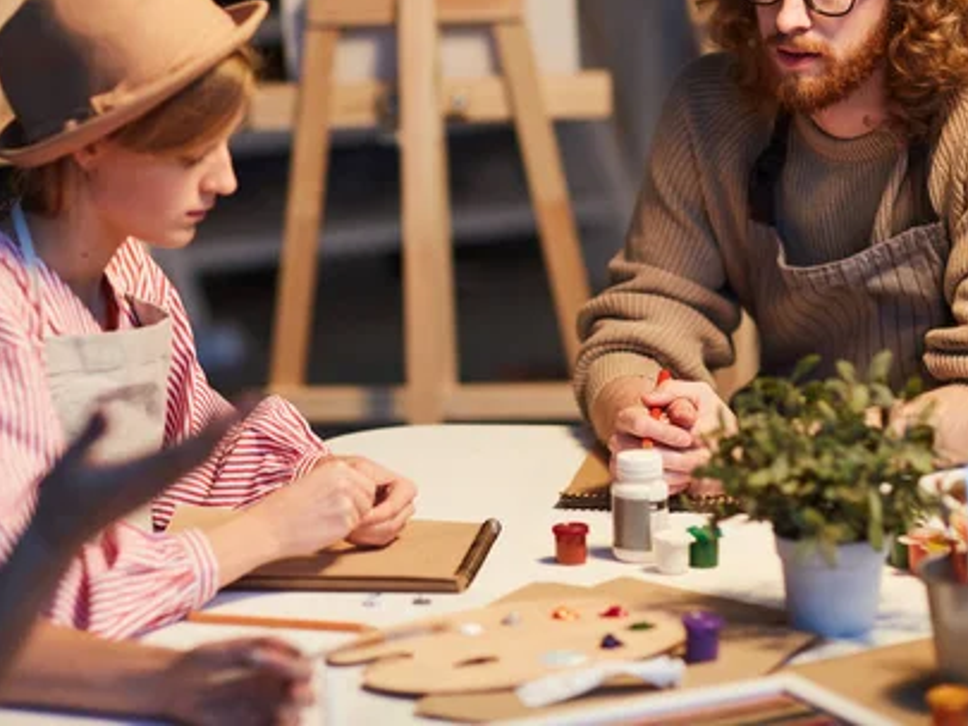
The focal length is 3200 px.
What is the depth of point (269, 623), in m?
2.116
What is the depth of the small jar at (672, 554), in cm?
218.9
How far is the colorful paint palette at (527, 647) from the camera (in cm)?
203.4
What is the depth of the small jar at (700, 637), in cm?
202.4
